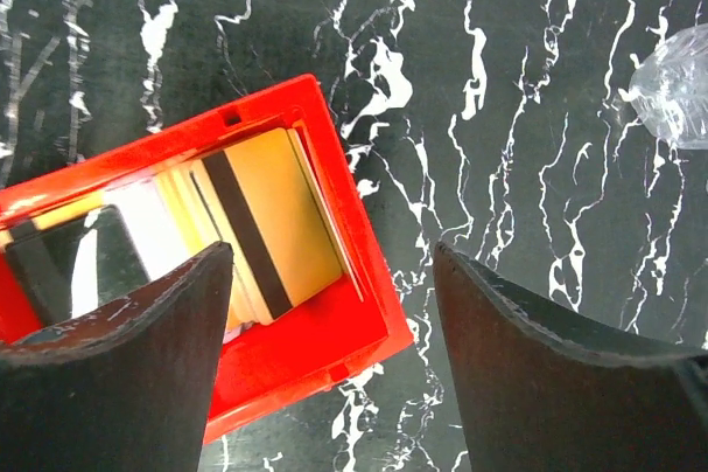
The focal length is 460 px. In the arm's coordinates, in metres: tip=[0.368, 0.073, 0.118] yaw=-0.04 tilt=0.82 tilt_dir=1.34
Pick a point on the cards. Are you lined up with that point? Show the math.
Cards: at (267, 215)
Where the gripper would land if lowered straight down: (303, 222)
Offset right in the picture: about -0.018 m
Offset up in the picture: about 0.005 m
Picture right, in the arm's axes = (cos(yaw), sin(yaw)) = (cos(-0.04), sin(-0.04)) = (0.999, -0.040)
Picture up, in the arm's axes = (-sin(yaw), cos(yaw)) = (0.040, 0.999)
Move = offset right * picture right + offset up * picture up = -0.018 * (0.999, -0.040) + 0.005 * (0.040, 0.999) = (-0.018, 0.006) m
Goal = tip + move = (0.368, 0.073) + (-0.018, 0.006) = (0.350, 0.079) m
Length of the move = sqrt((-0.018)^2 + 0.006^2) = 0.019 m
Lined up (within 0.02 m)? 0.019 < 0.02, so yes
